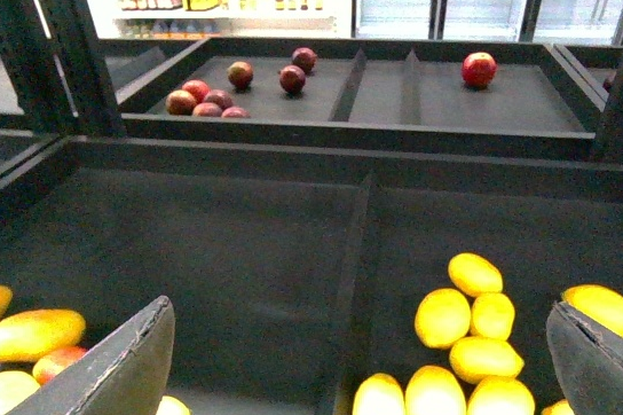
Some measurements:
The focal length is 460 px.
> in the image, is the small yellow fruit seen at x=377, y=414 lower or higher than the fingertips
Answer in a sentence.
The small yellow fruit seen at x=377, y=414 is lower in the image.
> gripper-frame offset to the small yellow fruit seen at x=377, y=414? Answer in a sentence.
The small yellow fruit seen at x=377, y=414 is 4.8 cm to the right, 35.3 cm down and 23.3 cm forward.
